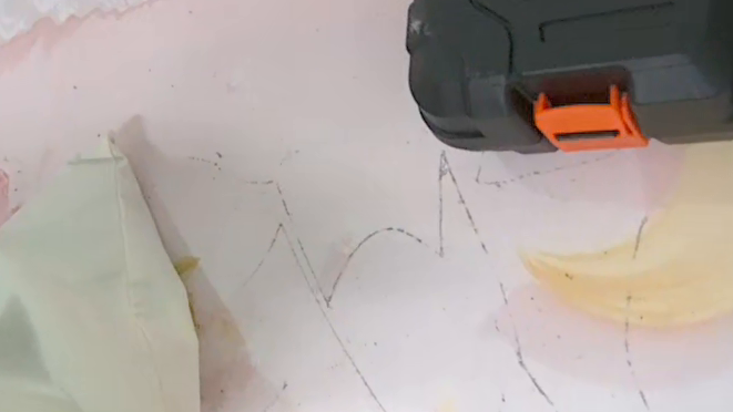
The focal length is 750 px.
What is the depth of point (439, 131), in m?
0.332
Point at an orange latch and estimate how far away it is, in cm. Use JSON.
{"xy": [578, 124], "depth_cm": 29.5}
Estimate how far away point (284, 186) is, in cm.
44.7
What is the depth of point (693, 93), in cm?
26.0
